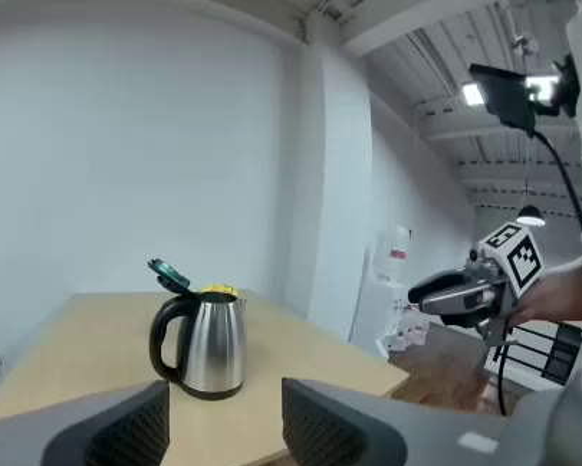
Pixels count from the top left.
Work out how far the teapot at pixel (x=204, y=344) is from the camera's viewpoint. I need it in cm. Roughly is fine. 34 cm
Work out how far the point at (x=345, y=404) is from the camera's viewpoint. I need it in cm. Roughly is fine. 7 cm
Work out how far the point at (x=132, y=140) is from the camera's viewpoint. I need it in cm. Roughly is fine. 91 cm
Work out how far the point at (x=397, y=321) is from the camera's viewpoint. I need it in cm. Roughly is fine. 179 cm
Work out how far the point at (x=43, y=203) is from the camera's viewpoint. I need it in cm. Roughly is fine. 62 cm
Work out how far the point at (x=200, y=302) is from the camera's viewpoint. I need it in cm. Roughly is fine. 36 cm
